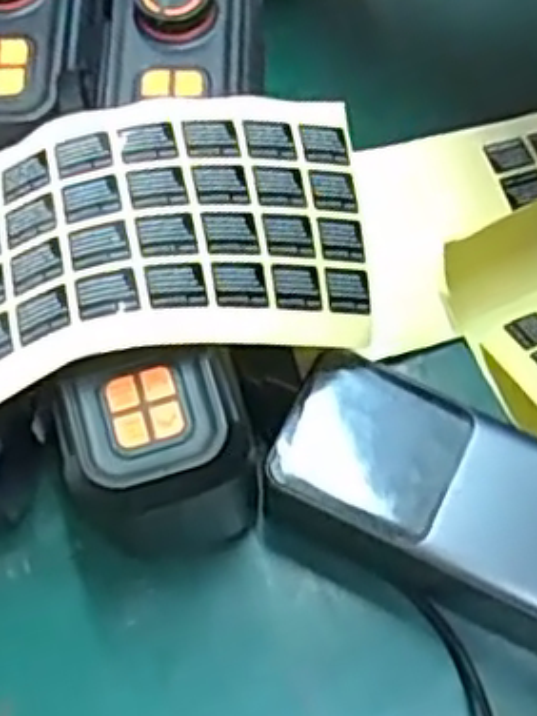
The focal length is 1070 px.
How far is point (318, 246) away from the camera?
1.117ft

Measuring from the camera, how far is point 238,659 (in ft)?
1.24

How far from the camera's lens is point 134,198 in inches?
12.73

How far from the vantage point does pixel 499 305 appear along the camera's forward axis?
1.338 feet

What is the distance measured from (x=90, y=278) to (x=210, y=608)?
0.445 feet

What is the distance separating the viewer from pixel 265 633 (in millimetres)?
380

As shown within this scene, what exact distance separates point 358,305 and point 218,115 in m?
0.08

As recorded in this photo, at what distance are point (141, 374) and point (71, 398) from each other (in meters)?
0.02

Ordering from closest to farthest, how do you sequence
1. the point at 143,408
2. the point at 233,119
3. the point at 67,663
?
the point at 143,408 < the point at 233,119 < the point at 67,663

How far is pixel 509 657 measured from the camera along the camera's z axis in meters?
0.37

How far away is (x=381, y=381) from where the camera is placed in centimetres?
35.4

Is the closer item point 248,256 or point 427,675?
point 248,256

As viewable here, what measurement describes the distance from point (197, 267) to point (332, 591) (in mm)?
135

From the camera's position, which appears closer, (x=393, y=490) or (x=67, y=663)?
(x=393, y=490)

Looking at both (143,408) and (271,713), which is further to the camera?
(271,713)

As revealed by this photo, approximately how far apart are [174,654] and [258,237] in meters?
0.15

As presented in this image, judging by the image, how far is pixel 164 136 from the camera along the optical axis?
0.33 m

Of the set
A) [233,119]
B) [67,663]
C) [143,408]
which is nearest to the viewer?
[143,408]

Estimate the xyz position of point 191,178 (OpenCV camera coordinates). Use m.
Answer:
(-0.024, -0.055, 0.329)

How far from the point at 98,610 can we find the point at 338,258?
151mm

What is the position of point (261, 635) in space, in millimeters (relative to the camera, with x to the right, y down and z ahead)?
(-2, 96, 380)

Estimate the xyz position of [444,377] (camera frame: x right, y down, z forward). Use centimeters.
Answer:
(6.8, 0.8, 41.3)

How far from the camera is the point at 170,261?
1.037ft
